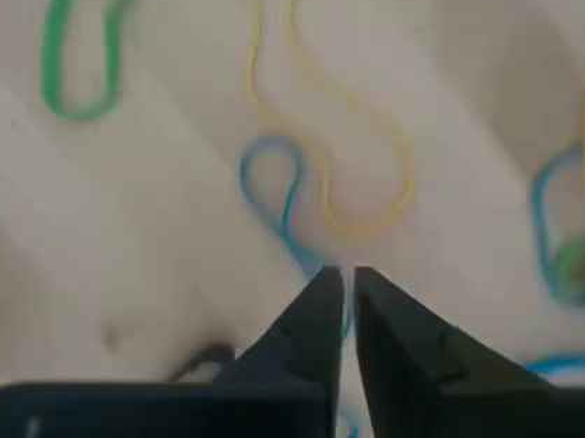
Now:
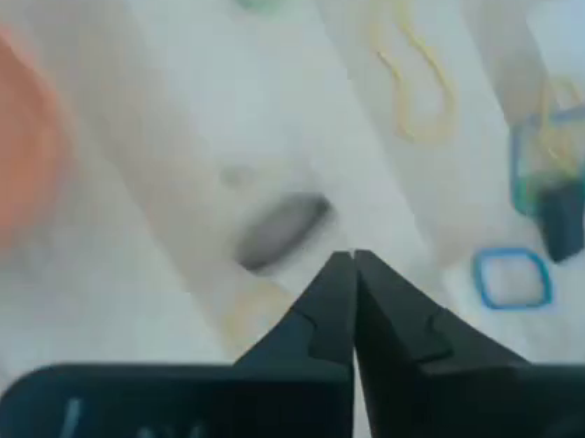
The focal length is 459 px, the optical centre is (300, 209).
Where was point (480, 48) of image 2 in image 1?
[450, 69]
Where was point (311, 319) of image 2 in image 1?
on the gripper
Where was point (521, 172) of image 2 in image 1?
[554, 243]
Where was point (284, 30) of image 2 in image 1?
[131, 137]
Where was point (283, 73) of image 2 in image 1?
[143, 196]
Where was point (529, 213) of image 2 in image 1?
[579, 301]
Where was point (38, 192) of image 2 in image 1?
out of view
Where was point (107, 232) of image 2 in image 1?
out of view
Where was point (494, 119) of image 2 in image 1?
[494, 173]
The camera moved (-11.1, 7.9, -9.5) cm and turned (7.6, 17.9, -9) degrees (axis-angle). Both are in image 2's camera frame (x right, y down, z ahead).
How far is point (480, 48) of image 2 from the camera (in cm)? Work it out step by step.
Same point in image 1: (450, 69)
Lens distortion: small
Corrected for the turn = (450, 69) rotated by (-7.6, -17.9, 9) degrees = (314, 151)
Shift in x = 314 − 480 = -166 px
Pixels from centre = 314 − 300 = 14 px
Depth = (focal length × move right − pixels from centre × move ahead) ÷ shift = (459 × (-11.1) − 14 × (-9.5)) ÷ (-166) = (-5094.9 − (-133)) ÷ (-166) = -4961.9 ÷ (-166) = 29.9 cm
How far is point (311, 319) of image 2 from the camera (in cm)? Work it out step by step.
Same point in image 1: it moves with the camera, so can't triangulate
Depth by eye ≈ 7.4 cm
